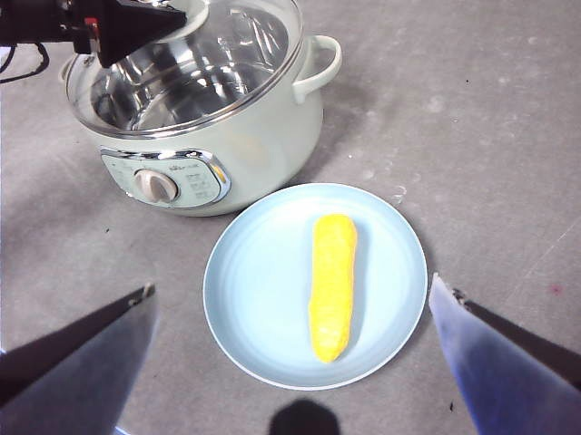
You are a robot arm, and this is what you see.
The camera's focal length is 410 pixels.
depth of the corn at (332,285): 33.8 cm
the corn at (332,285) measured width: 3.5 cm
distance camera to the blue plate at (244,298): 37.8 cm
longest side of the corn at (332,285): 12.8 cm
